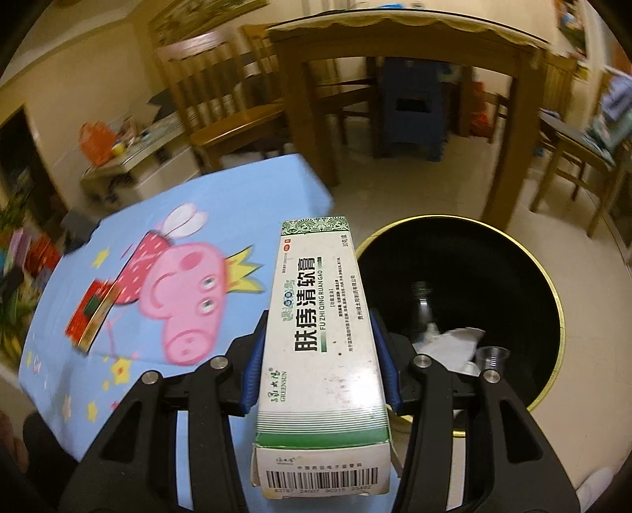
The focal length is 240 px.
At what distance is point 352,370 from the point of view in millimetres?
76

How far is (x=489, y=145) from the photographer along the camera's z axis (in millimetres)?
1358

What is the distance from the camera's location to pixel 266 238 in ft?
0.76

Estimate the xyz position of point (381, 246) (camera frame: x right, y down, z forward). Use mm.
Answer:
(64, -9, 243)

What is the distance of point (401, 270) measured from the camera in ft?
0.91

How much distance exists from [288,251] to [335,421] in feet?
0.28

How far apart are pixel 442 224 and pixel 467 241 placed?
4.3cm

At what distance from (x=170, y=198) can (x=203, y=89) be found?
0.89m

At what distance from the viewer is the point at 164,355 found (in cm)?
15.0

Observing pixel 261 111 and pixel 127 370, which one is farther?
pixel 261 111

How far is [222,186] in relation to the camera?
1.067ft

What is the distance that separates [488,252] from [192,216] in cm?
38.0

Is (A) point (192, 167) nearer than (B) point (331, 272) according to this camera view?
No

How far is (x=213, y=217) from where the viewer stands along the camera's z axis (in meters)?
0.28

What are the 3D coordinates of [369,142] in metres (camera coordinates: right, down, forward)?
(0.338, -0.759, 1.498)

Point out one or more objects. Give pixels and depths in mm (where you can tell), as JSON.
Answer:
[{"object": "white-and-green ointment box", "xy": [320, 336], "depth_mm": 88}, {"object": "black trash bin", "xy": [514, 276], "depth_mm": 227}, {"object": "red packet", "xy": [89, 316]}, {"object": "clear plastic cup", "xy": [492, 355]}]

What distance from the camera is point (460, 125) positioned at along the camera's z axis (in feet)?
4.65

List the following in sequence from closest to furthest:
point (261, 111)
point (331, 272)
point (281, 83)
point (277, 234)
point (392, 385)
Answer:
point (392, 385) → point (331, 272) → point (277, 234) → point (281, 83) → point (261, 111)
